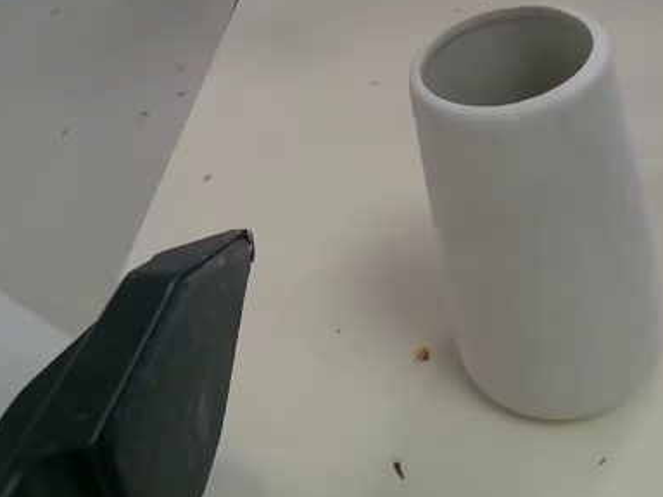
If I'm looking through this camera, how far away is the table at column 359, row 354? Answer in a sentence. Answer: The image puts the table at column 359, row 354 at a depth of 30.5 centimeters.
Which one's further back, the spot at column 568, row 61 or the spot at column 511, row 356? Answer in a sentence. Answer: As for the spot at column 568, row 61 and the spot at column 511, row 356, the farther away is the spot at column 511, row 356.
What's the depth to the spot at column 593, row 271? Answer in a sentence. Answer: The estimated depth of the spot at column 593, row 271 from the camera is 20.0 centimeters.
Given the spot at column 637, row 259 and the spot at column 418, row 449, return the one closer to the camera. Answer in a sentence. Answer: Looking at the spot at column 637, row 259 and the spot at column 418, row 449, what sits nearer the lens is the spot at column 637, row 259.
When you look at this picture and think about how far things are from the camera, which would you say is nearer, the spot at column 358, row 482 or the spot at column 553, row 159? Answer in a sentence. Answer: Between the spot at column 358, row 482 and the spot at column 553, row 159, the one closer to the camera is the spot at column 553, row 159.
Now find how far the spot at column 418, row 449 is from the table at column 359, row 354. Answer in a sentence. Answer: The 3D distance between the table at column 359, row 354 and the spot at column 418, row 449 comes to 5.4 centimeters.
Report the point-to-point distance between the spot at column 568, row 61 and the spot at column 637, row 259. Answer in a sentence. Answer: The spot at column 637, row 259 lies at a distance from the spot at column 568, row 61 of about 7.1 centimeters.
